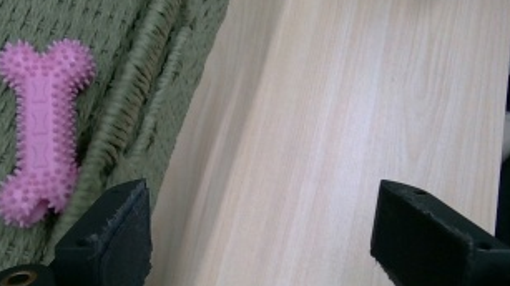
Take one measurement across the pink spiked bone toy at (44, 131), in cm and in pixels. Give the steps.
Physical span ≈ 9.9 cm
Edges: (44, 54), (44, 213)
Span in the image = 213 - 54 = 159 px
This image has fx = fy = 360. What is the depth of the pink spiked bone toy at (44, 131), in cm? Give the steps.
Distance = focal length · physical span / span in the image = 360 · 9.9 / 159 = 22.4 cm
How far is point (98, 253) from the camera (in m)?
0.070
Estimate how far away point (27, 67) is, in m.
0.220
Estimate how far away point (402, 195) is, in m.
0.090
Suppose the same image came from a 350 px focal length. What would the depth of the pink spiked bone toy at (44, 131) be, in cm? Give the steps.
Distance = focal length · physical span / span in the image = 350 · 9.9 / 159 = 21.8 cm
